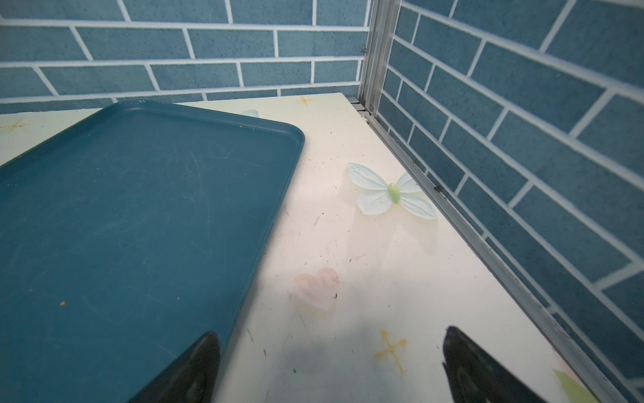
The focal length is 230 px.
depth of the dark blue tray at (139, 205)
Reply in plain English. The camera is separated from the dark blue tray by 21.1 centimeters.
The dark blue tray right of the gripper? No.
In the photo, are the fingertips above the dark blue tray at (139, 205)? No.
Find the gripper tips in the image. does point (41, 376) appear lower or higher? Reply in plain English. Point (41, 376) is lower in the image.
